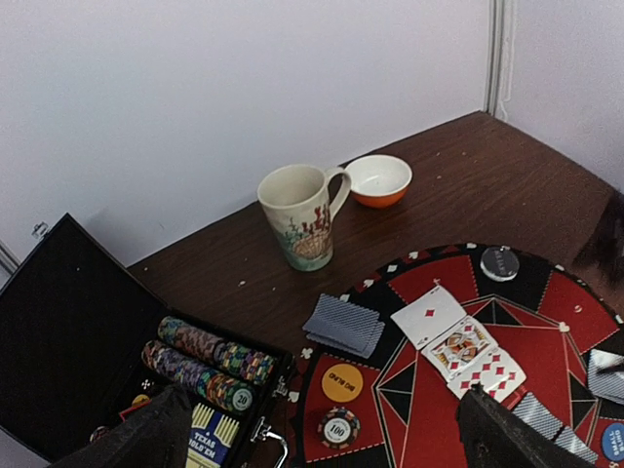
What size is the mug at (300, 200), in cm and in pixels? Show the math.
True size ≈ 13.1 cm
Edge pixels: (285, 255), (310, 166)
Size in pixels = √((310 - 285)² + (255 - 166)²) = 92 px
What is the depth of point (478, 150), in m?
0.65
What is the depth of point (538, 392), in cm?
30.4
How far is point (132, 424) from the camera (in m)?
0.07
